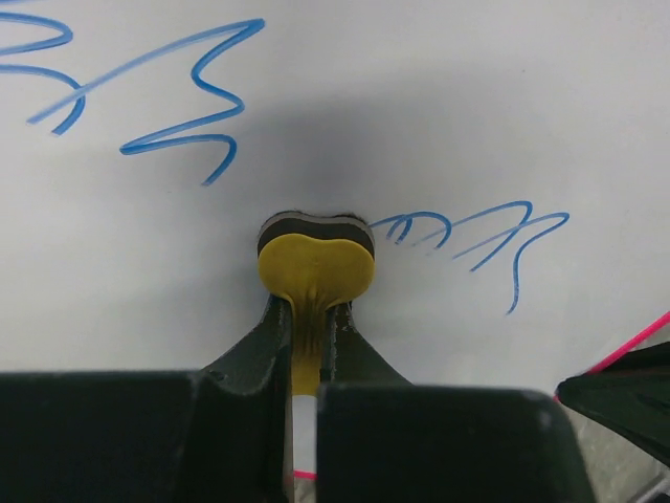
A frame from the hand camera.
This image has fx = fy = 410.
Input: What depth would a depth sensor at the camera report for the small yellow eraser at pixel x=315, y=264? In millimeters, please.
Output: 124 mm
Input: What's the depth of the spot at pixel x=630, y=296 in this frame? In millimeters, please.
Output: 186 mm
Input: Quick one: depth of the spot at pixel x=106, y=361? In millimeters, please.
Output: 160 mm
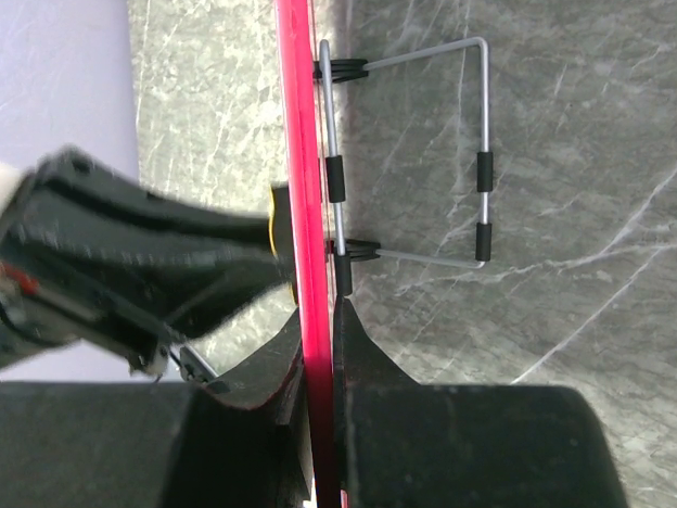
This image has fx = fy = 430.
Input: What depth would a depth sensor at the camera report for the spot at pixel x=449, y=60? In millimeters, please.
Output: 288 mm
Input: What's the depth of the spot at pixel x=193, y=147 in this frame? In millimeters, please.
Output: 575 mm
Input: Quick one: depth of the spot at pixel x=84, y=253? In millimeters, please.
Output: 177 mm
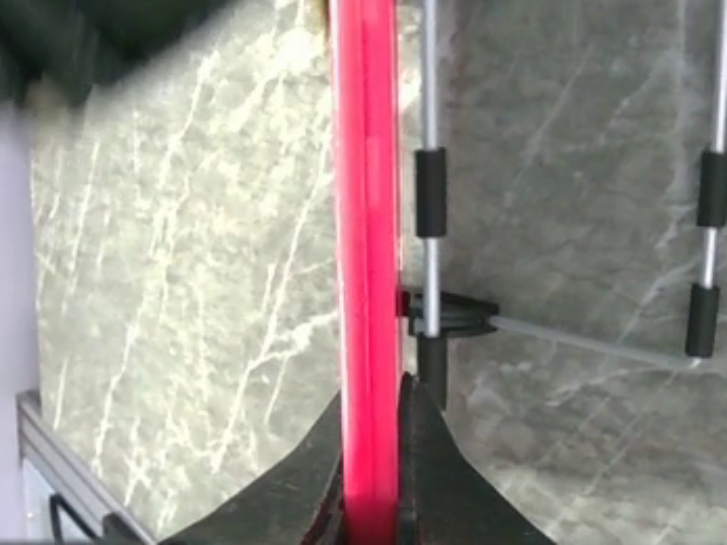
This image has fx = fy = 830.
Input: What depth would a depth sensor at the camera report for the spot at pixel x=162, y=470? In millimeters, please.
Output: 657 mm
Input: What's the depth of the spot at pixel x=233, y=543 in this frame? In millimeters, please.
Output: 76 mm
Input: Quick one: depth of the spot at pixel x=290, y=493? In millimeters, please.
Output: 92 mm
